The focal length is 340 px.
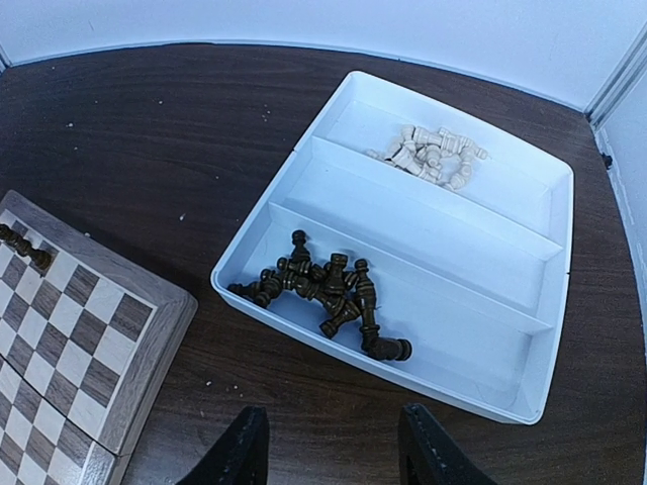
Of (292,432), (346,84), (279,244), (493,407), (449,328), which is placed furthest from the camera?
(346,84)

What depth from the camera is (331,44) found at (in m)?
0.44

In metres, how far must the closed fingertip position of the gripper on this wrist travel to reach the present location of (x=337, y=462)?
0.17

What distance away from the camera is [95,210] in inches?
11.75

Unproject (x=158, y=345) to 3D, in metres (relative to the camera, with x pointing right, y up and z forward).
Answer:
(-0.126, -0.078, 0.225)

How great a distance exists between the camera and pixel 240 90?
0.38 m

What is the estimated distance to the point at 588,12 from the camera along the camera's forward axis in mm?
304

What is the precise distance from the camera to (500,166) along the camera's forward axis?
343 mm

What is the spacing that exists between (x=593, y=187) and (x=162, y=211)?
51.2 cm

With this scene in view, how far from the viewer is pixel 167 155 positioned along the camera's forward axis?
0.33 metres

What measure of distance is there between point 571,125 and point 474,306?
1.175 ft

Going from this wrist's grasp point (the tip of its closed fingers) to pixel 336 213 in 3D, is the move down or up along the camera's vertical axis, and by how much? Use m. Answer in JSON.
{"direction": "up", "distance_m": 0.078}

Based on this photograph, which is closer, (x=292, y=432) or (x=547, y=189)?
(x=292, y=432)

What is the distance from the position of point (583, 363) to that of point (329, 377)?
0.821 feet

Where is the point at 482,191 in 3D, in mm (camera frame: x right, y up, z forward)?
(159, 50, 327)

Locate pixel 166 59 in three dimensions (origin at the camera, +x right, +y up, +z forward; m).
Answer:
(-0.234, 0.261, 0.410)

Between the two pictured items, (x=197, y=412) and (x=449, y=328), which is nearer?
(x=197, y=412)

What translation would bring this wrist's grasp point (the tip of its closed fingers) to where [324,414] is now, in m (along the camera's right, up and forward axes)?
(-0.005, -0.077, 0.143)

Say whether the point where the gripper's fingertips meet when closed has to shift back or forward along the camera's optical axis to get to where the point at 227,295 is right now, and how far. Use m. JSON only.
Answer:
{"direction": "forward", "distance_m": 0.138}

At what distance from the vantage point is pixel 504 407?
0.773ft

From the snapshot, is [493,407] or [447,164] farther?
[447,164]

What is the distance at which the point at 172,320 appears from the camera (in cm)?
23.5

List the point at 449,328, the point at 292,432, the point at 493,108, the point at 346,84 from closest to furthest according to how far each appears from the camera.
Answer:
the point at 292,432 < the point at 449,328 < the point at 346,84 < the point at 493,108

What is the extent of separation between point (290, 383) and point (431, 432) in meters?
0.19

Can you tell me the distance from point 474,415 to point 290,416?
0.15 m

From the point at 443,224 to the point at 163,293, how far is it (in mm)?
249

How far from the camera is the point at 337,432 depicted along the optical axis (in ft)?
0.75
